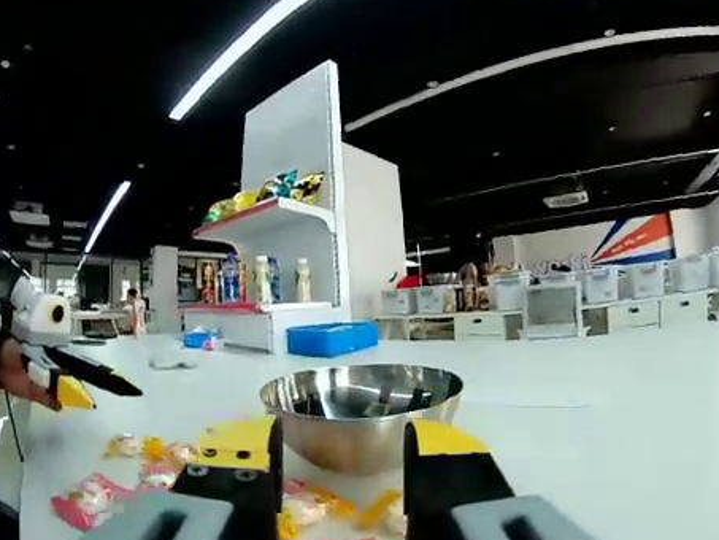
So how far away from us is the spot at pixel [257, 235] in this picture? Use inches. 58.7in.
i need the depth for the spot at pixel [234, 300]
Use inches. 50.0in.
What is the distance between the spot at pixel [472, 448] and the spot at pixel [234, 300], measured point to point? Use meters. 1.302m.
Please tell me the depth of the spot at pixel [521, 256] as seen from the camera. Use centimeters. 709.8cm.
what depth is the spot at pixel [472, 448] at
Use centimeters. 8.3cm.
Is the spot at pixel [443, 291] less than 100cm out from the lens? No.
